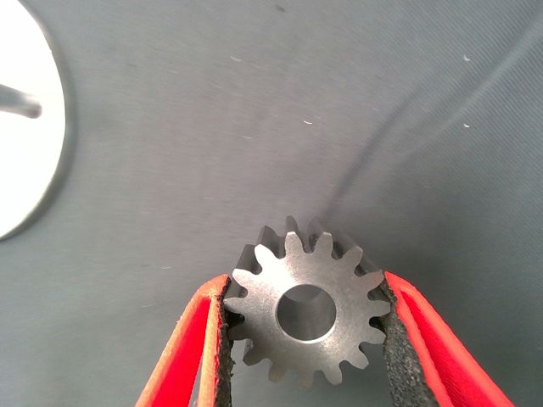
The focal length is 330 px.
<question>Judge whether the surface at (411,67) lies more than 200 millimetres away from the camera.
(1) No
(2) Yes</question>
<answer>1</answer>
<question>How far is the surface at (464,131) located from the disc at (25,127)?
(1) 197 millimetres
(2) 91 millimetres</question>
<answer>1</answer>
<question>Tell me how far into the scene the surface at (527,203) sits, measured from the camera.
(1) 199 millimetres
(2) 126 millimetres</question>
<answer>2</answer>
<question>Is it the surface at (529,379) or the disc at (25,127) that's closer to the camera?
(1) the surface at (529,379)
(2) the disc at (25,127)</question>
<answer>1</answer>
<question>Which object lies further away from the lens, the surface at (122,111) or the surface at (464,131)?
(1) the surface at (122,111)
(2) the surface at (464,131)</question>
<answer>1</answer>
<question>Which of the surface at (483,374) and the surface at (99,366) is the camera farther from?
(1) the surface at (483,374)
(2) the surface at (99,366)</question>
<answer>2</answer>
